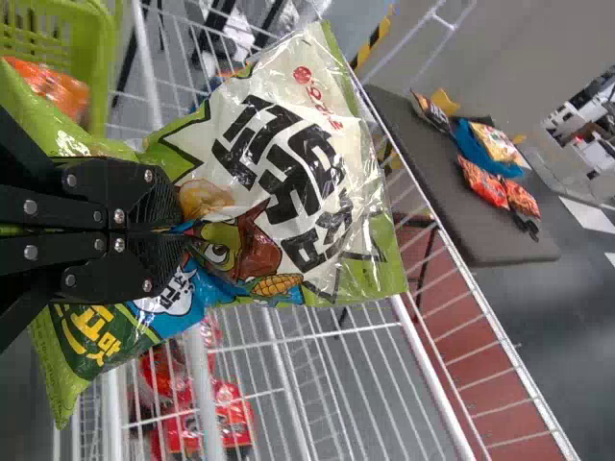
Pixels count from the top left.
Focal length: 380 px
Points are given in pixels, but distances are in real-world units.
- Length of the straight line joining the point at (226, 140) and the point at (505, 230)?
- approx 4.2 feet
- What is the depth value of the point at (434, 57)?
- I'd say 5.5 feet.
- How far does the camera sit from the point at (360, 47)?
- About 7.1 feet from the camera.
